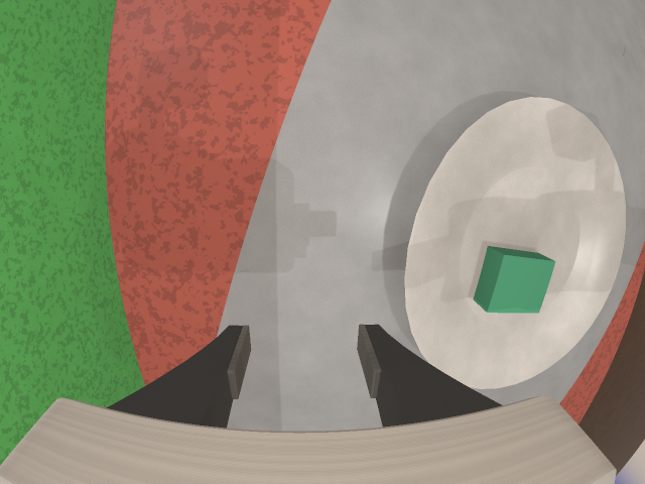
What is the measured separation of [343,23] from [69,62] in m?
0.425

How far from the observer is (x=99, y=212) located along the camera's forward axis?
432 mm

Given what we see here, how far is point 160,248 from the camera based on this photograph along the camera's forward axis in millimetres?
182

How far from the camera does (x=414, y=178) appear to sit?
180 millimetres

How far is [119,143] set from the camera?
16.2 centimetres

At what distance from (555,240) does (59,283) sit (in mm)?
569

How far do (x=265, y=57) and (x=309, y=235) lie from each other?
0.109 metres

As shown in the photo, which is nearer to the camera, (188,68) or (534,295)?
(188,68)

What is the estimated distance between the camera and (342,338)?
0.675ft

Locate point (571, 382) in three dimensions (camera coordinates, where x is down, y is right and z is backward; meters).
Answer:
(0.155, 0.281, -0.247)

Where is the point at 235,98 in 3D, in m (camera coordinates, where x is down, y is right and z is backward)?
(-0.083, -0.049, -0.162)

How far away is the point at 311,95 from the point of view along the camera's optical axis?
164mm

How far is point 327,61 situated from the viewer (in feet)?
0.522

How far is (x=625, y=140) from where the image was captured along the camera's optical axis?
0.179 m

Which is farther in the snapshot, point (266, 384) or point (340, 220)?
point (266, 384)

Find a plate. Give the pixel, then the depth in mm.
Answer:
(522, 204), 184 mm

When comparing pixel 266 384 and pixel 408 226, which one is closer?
pixel 408 226

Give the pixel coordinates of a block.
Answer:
(513,280)

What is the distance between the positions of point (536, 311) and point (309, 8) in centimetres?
24.9
